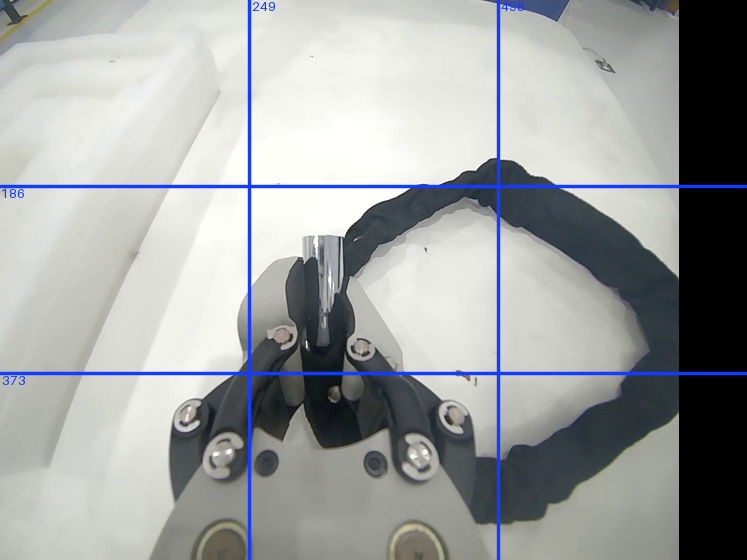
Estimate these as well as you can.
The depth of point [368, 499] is 0.051 metres.
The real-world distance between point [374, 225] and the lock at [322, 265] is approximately 0.051 metres.
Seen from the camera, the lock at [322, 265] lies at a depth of 0.113 metres.
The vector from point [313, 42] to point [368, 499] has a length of 0.370 metres.
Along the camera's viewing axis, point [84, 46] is 0.186 metres out.
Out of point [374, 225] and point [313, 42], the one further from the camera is point [313, 42].
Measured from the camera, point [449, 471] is 0.060 metres away.
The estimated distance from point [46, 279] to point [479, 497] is 0.208 metres.
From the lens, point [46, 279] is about 0.108 metres away.
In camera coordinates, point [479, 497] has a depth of 0.095 metres.
